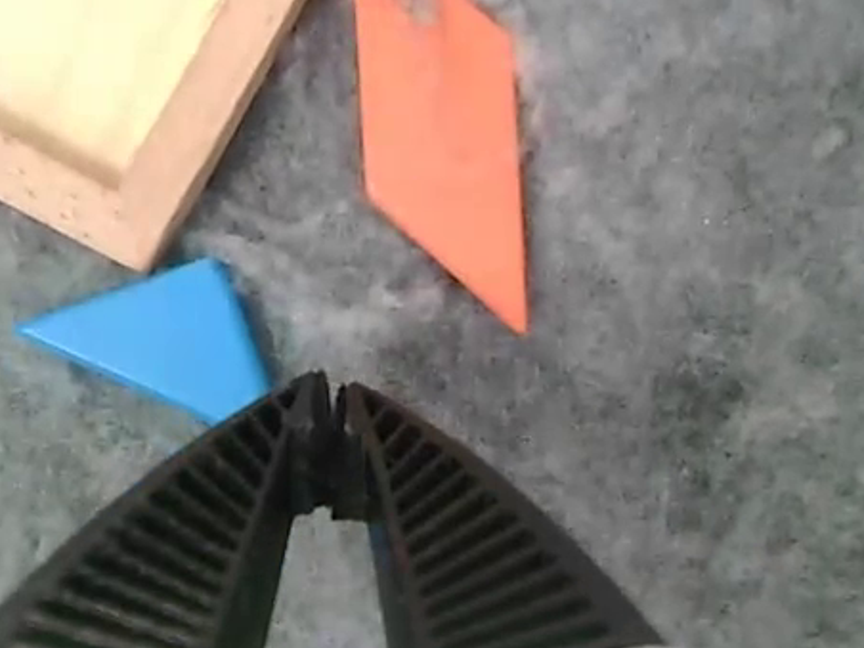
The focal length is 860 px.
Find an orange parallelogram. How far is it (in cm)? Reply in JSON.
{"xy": [436, 62], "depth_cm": 13.8}
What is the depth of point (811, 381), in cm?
15.4
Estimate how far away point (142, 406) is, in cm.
14.3
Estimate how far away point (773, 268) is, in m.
0.155
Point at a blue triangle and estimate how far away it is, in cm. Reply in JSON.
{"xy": [169, 335], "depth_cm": 13.6}
